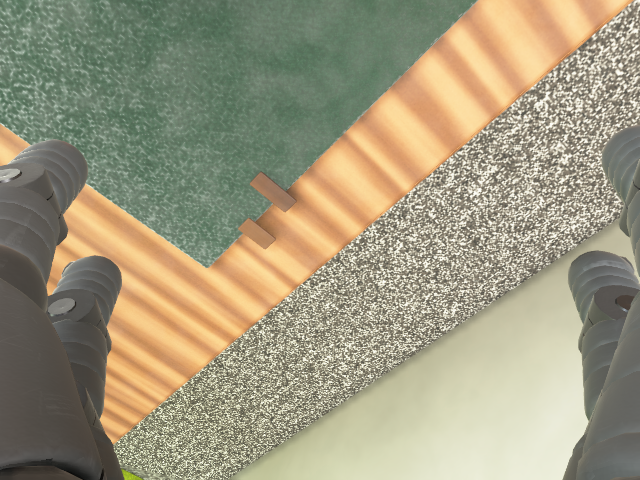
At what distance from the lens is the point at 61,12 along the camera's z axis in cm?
42.7

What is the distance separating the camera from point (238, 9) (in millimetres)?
421

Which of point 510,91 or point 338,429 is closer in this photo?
point 510,91

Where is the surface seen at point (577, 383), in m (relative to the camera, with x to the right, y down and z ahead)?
(0.598, 0.333, 1.130)

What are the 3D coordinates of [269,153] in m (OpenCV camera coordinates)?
(-0.051, -0.087, 0.491)

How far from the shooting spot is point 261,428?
187.5 cm

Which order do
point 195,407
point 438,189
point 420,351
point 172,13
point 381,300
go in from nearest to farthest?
point 172,13 < point 438,189 < point 381,300 < point 420,351 < point 195,407

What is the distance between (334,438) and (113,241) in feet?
4.422

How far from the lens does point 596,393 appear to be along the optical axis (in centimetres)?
10.1

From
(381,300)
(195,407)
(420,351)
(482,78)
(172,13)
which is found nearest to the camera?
(172,13)

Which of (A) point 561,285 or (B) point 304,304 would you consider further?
(B) point 304,304

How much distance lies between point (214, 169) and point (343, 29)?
187 millimetres

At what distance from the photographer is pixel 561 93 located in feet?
3.807

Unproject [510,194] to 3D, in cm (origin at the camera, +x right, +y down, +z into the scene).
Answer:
(51.2, -12.2, 130.7)

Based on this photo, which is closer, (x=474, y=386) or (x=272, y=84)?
(x=272, y=84)

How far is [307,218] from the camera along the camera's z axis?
21.22 inches

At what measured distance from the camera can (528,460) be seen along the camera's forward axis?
1.105m

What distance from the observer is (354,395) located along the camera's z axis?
1.752 metres

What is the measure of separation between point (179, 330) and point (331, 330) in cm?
99.7

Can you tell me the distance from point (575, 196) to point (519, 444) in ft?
2.147

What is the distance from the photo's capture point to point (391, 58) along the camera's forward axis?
438 millimetres

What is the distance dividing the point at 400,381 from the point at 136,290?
1.190m

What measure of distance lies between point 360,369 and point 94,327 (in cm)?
163.0
